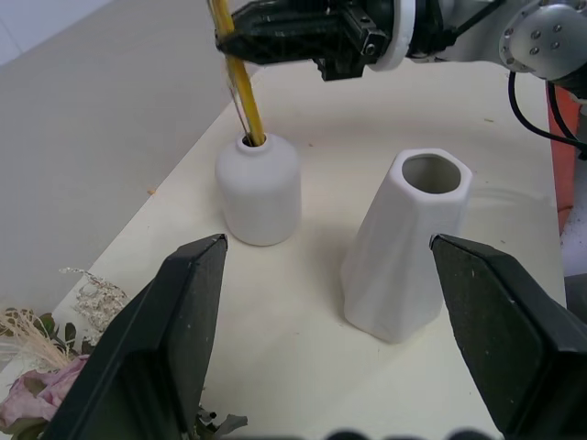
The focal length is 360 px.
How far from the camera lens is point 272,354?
268mm

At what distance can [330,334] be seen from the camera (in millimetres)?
275

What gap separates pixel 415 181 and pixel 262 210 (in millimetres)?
129

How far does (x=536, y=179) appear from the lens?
0.37 meters

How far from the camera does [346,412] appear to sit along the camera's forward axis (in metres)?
0.24

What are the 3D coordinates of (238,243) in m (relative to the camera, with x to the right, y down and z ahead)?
(-0.049, 0.019, 0.333)

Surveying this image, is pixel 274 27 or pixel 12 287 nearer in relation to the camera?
pixel 274 27

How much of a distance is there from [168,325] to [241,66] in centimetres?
19.8

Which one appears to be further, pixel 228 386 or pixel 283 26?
pixel 228 386

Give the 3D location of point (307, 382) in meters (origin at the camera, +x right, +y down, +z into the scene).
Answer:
(0.011, 0.113, 0.255)

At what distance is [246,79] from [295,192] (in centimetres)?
10.5

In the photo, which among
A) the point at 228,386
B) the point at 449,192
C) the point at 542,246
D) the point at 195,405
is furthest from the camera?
the point at 542,246

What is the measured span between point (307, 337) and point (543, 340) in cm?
22.8

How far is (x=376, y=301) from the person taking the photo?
0.24 m

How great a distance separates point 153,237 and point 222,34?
0.21 meters

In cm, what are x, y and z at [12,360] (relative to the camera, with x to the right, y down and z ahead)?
(-21.1, 10.4, 26.8)

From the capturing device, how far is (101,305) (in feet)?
0.92

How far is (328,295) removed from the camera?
29.6cm

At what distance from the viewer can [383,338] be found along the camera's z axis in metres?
0.27

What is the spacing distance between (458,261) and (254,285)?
232 mm

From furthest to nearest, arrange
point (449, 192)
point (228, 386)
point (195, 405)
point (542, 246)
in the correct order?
point (542, 246), point (228, 386), point (449, 192), point (195, 405)

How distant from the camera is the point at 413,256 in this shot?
0.20 m

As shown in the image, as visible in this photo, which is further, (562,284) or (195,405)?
(562,284)
